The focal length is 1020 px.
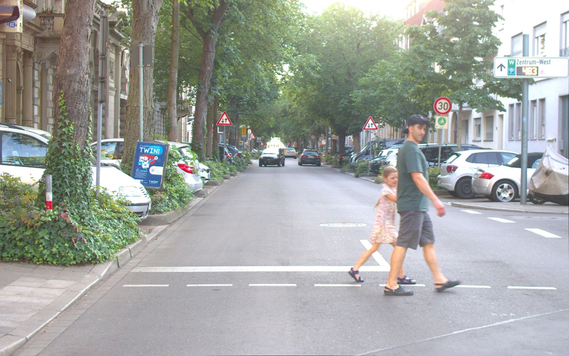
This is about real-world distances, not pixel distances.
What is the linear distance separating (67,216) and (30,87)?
76.4 ft

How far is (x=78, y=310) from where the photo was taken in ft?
30.5

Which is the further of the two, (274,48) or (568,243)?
(274,48)

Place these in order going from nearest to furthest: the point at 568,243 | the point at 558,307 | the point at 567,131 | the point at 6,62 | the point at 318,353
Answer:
the point at 318,353 < the point at 558,307 < the point at 568,243 < the point at 6,62 < the point at 567,131

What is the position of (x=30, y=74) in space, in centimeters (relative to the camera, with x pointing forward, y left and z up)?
(3411, 848, 334)

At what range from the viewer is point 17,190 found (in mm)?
14803

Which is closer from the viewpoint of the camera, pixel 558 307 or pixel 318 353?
pixel 318 353

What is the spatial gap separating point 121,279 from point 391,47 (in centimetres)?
5587

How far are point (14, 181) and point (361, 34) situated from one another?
5214cm

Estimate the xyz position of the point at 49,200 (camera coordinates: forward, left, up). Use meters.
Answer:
(13.02, 2.98, -0.34)

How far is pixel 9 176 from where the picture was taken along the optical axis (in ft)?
47.5

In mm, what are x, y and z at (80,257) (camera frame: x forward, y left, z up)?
(11755, 2338, -953)

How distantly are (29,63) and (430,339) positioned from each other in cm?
2809

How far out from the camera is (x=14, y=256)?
461 inches

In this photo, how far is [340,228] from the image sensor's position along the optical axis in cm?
1740

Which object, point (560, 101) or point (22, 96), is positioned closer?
point (22, 96)

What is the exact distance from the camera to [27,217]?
1195 centimetres

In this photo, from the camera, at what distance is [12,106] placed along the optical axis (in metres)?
32.1

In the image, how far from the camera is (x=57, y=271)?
37.2 feet

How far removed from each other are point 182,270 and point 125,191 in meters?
4.38

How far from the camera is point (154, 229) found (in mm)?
17469

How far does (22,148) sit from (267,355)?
11.2 metres

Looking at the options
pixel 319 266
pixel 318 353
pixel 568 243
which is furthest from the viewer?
pixel 568 243
